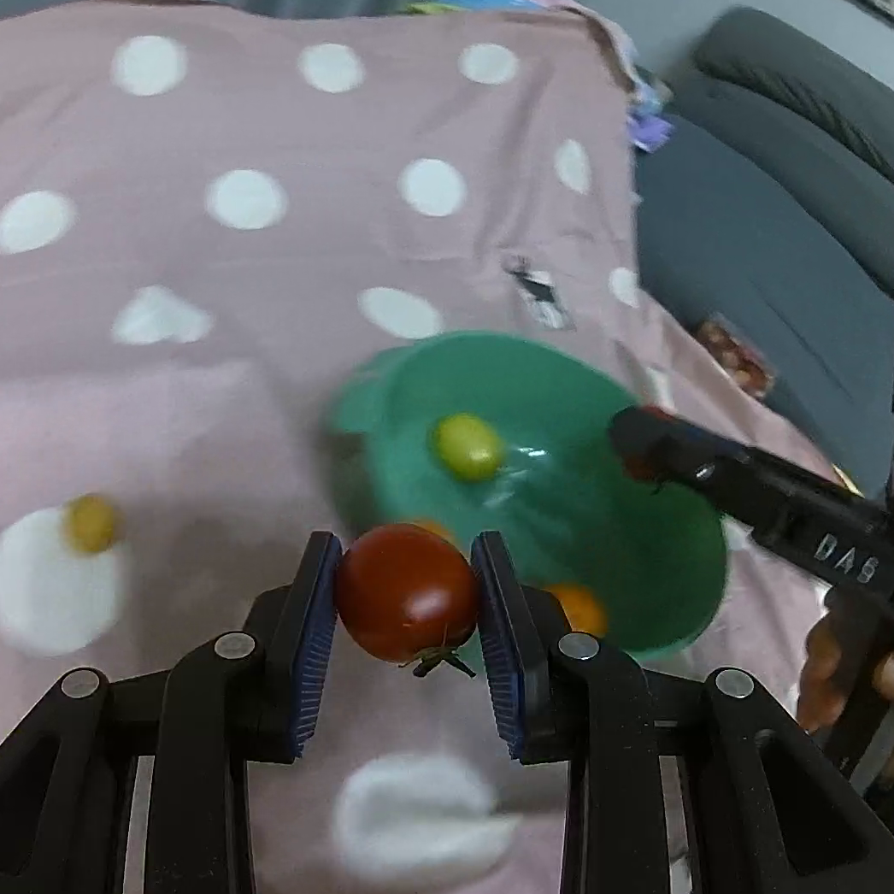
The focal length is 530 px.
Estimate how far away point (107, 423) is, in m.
0.237
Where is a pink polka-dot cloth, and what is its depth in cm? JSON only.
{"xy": [243, 108], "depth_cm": 44.4}
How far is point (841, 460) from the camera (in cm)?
53.5
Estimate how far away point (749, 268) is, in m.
0.622
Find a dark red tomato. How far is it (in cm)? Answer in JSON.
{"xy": [407, 591], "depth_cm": 10.0}
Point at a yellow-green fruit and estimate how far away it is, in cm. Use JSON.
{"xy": [465, 446], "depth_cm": 30.9}
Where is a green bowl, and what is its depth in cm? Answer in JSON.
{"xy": [661, 596], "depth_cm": 25.7}
